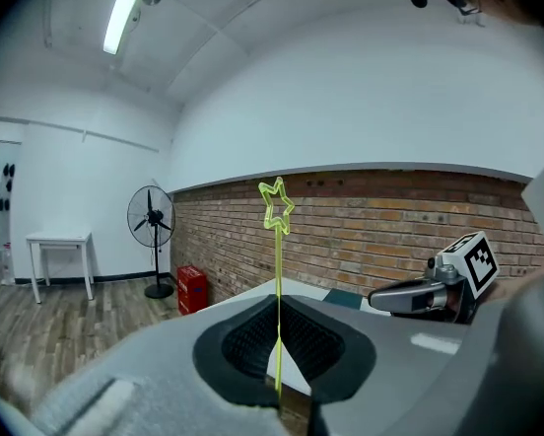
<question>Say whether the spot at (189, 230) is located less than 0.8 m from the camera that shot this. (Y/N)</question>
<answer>N</answer>
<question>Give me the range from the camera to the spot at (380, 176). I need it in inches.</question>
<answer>about 26.1 in</answer>
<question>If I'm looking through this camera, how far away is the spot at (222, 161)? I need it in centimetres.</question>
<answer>about 122.0 cm</answer>
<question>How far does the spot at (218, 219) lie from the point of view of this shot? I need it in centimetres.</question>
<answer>about 140.7 cm</answer>
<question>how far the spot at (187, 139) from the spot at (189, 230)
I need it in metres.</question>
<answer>about 1.245 m</answer>
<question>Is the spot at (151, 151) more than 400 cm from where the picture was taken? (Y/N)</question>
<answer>N</answer>
